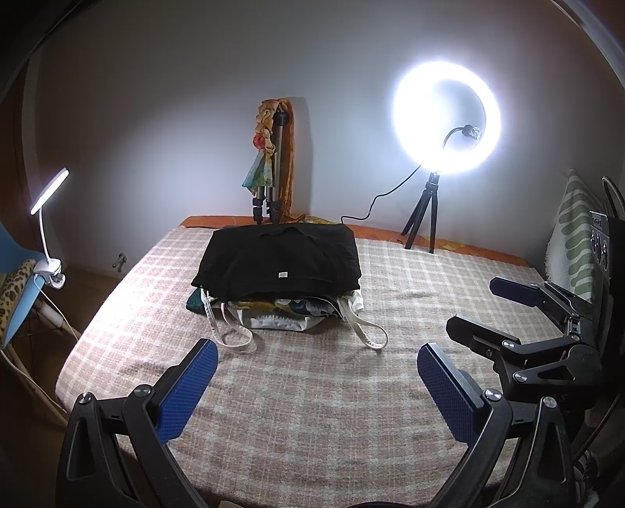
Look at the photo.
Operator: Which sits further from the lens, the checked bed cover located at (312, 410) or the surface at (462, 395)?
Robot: the checked bed cover located at (312, 410)
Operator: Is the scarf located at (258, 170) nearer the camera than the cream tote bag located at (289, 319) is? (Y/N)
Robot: N
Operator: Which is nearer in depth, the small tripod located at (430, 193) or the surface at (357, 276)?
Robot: the surface at (357, 276)
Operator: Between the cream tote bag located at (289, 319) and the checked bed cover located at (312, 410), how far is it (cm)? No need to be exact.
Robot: 14 centimetres
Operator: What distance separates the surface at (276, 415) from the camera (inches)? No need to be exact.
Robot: 9 inches
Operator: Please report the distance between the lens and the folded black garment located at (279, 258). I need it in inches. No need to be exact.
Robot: 15 inches
